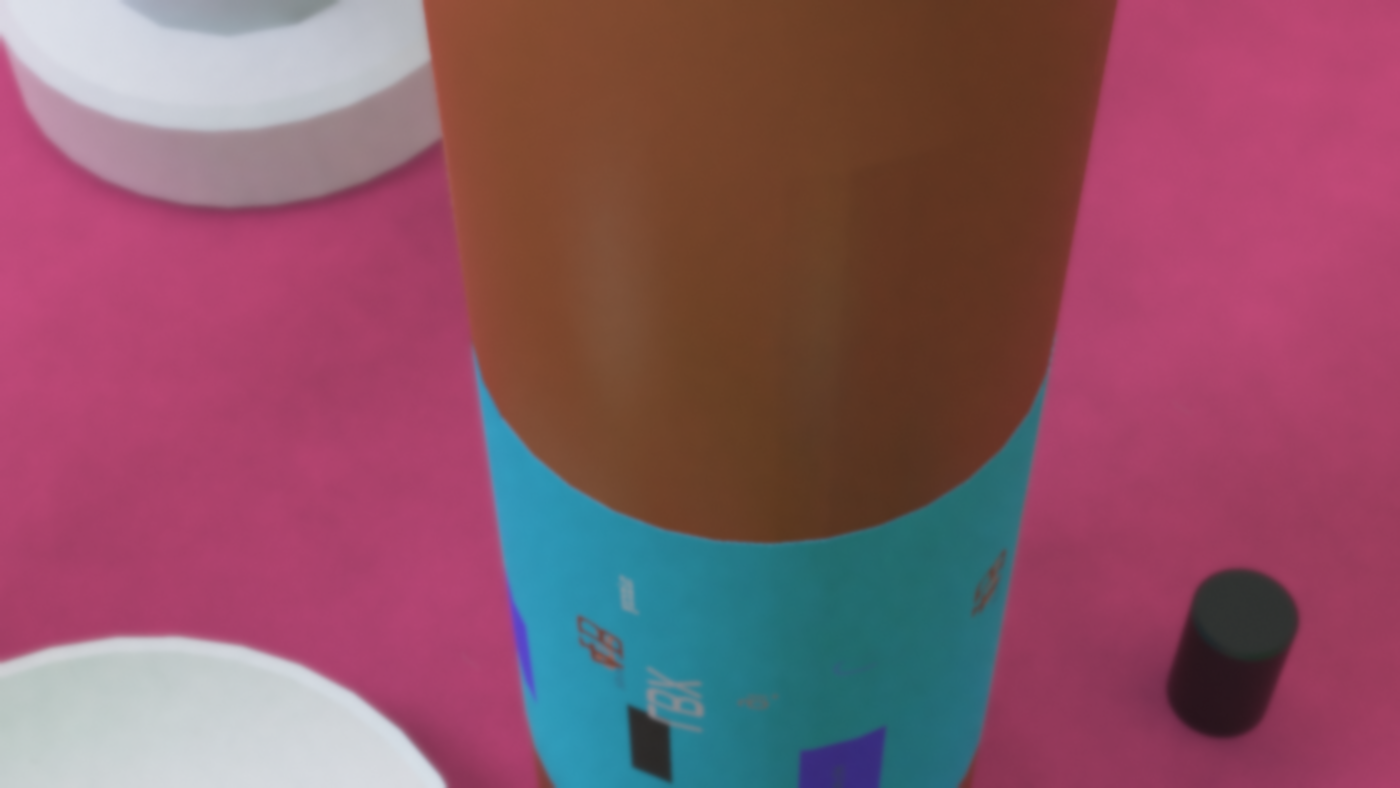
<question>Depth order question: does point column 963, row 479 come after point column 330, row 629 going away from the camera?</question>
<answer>No</answer>
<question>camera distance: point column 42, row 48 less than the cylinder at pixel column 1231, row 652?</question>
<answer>No</answer>
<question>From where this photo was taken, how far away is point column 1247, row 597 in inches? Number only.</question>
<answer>18.0</answer>
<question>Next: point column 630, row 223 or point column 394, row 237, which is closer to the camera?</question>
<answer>point column 630, row 223</answer>
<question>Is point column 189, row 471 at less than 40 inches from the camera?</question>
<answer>Yes</answer>
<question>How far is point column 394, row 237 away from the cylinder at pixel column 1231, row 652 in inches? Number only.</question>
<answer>8.8</answer>
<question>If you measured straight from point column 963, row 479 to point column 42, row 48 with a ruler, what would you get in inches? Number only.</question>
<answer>12.1</answer>
